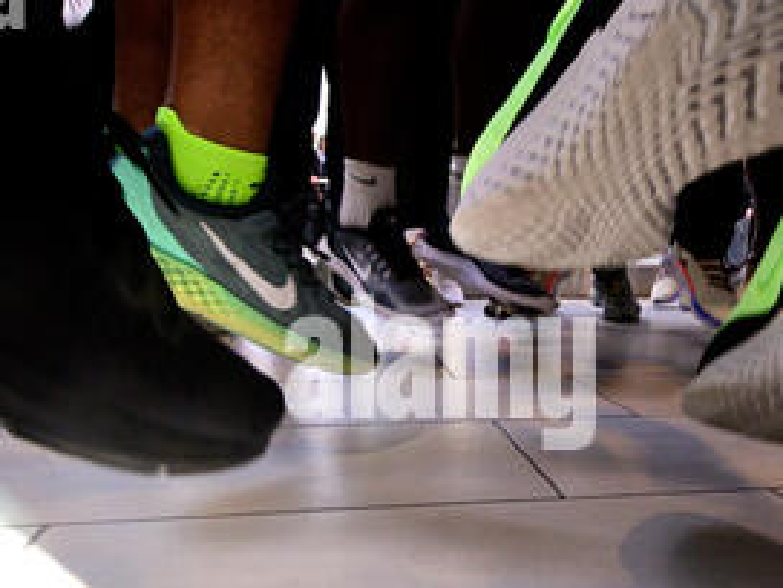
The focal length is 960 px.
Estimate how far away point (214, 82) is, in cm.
73.1
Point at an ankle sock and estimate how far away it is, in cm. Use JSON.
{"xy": [211, 165], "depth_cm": 75.9}
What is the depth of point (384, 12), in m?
1.133
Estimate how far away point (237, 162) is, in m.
0.761
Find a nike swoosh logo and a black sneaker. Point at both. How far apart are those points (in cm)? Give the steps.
Nike swoosh logo: at (254, 278), depth ≈ 76.1 cm
Black sneaker: at (485, 275), depth ≈ 144.0 cm
Offset across the image ≈ 23.4 cm
Depth offset = 144.0 - 76.1 = 67.9 cm
Straight-line distance = √(offset across the image² + depth offset²) = √(23.4² + 67.9²) = 71.8 cm
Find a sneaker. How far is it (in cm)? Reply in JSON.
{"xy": [240, 266], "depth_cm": 75.8}
